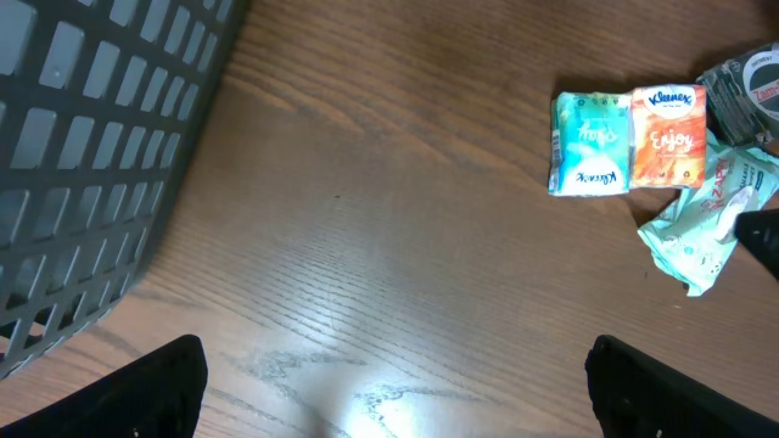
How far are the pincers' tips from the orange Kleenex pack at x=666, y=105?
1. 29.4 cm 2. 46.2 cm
1
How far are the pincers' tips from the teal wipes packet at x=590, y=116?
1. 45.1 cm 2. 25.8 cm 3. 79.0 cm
2
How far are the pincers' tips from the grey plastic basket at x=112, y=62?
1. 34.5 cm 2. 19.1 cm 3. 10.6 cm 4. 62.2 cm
2
